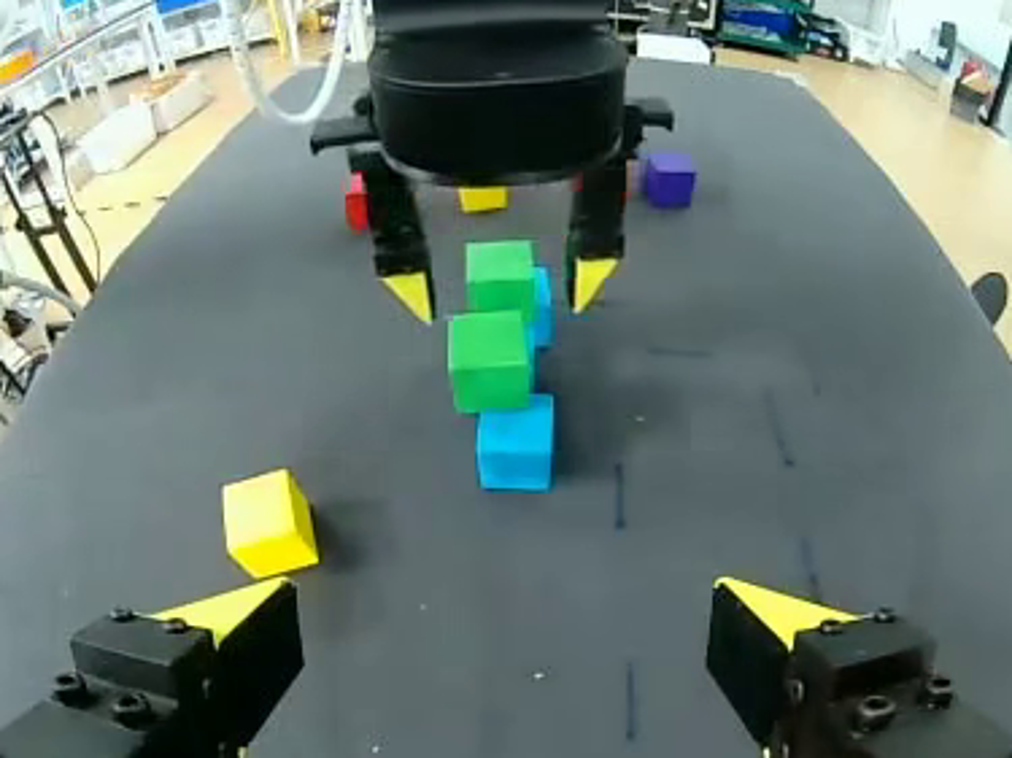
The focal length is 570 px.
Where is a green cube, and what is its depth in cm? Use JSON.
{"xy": [487, 341], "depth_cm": 22.0}
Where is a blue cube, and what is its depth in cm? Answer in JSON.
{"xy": [516, 441], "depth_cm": 22.5}
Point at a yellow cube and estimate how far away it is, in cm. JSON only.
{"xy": [271, 530], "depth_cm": 19.7}
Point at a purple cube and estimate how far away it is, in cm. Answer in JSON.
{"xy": [673, 176], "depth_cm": 37.3}
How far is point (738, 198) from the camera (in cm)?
40.2
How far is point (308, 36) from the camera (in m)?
3.335
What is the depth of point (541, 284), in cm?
28.6
